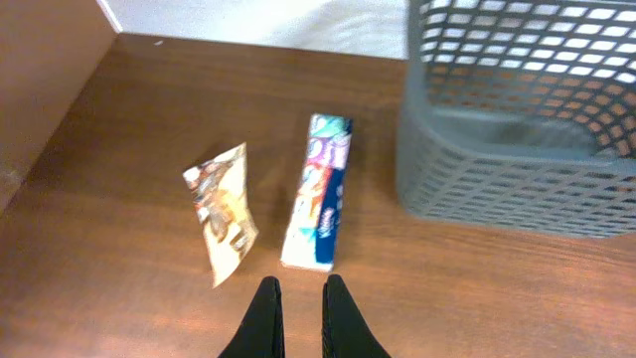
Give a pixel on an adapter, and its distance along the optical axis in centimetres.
Can't see any adapter.
